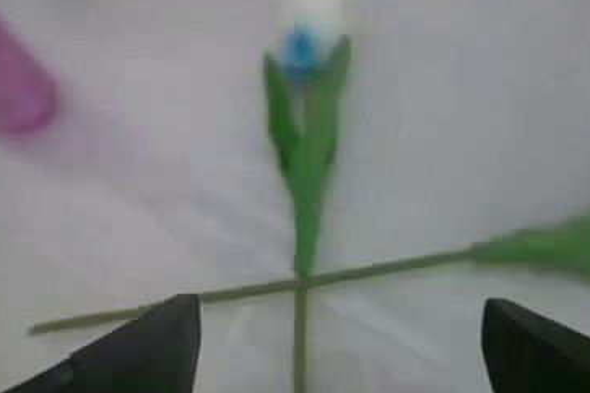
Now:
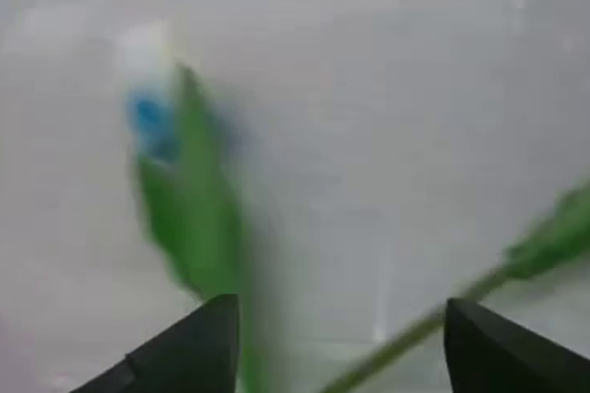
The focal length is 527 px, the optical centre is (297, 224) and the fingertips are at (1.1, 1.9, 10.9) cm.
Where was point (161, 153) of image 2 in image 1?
[295, 72]
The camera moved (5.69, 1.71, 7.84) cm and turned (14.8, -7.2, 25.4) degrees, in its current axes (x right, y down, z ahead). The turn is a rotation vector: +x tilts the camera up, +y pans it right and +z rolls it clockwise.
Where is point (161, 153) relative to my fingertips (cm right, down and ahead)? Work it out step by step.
Match in image 1: (295, 72)
Lens distortion: small
With the camera's turn undone = (295, 72) rotated by (-14.8, 7.2, -25.4) degrees = (325, 209)
Disparity in x = 325 - 161 = 164 px
Pixels from centre = 325 - 297 = 28 px
Depth = (focal length * move right - pixels from centre * move ahead) / disparity = (527 * 5.69 - 28 * 7.84) / 164 = (2998.63 - 219.52) / 164 = 2779.11 / 164 = 16.9 cm
Right of the camera = (x - centre x) * depth / focal length = (161 - 297) * 16.9 / 527 = -4.4 cm
Down from the camera = (y - centre y) * depth / focal length = (153 - 224) * 16.9 / 527 = -2.3 cm
From the fingertips = (right, down, depth) - fingertips = (-4.4, -2.3, 16.9) - (1.1, 1.9, 10.9) = (-5.5, -4.2, 6.0) cm
Is that point where the fingertips would close? no
